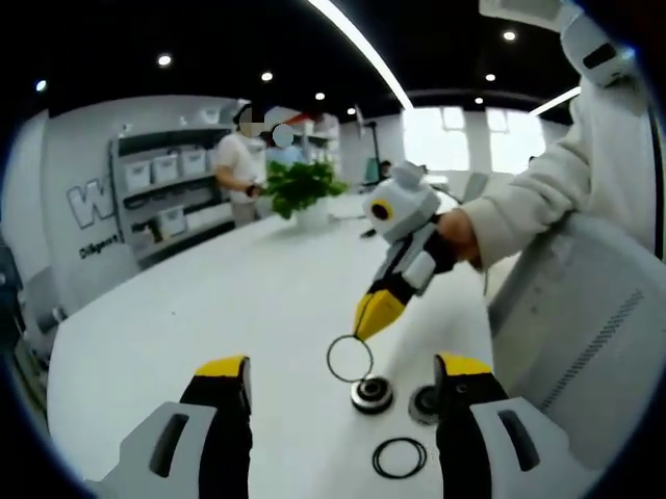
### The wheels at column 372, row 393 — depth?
Close to 0.19 m.

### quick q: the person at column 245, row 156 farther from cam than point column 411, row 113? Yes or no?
No

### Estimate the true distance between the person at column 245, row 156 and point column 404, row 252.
It's about 1.47 m.

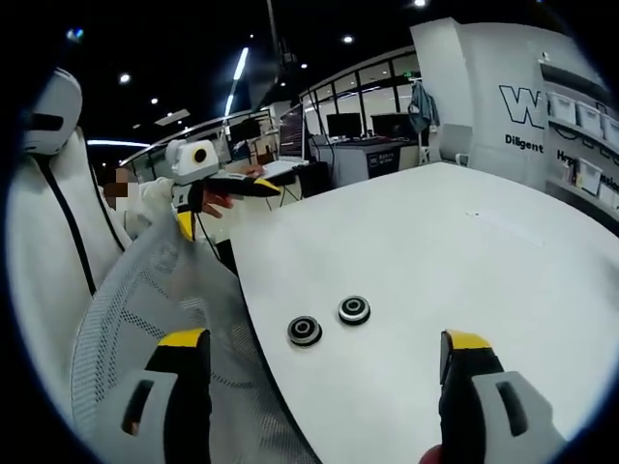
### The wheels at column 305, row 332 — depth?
Close to 0.24 m.

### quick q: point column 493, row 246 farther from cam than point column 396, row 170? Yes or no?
No

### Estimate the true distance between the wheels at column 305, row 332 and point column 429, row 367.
It's about 0.16 m.

